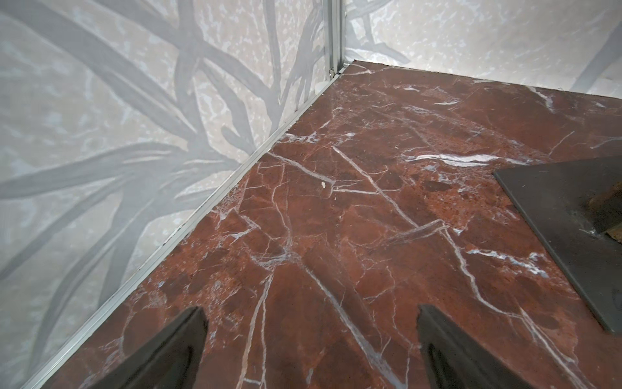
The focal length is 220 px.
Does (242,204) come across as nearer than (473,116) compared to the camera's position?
Yes

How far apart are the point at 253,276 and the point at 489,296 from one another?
0.634ft

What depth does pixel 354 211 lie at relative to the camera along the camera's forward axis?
0.745 feet

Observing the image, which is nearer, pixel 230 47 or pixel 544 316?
pixel 544 316

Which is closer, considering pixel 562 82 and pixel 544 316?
pixel 544 316

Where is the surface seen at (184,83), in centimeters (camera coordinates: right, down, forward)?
(-14.3, -11.8, 24.9)

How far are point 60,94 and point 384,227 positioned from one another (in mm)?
295

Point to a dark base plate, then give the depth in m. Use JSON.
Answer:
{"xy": [565, 216], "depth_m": 0.195}

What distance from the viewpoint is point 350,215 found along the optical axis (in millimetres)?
225

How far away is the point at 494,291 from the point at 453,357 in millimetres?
142

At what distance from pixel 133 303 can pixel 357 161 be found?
10.40 inches

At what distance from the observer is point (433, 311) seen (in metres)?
0.09

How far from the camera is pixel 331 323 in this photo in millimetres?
170

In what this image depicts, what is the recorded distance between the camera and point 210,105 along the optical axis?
28.2cm

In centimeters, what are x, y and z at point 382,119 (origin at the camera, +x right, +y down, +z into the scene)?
(10.5, -10.0, 31.2)

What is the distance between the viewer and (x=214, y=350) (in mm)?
168

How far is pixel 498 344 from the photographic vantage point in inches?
5.93

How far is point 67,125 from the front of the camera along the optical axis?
183 mm
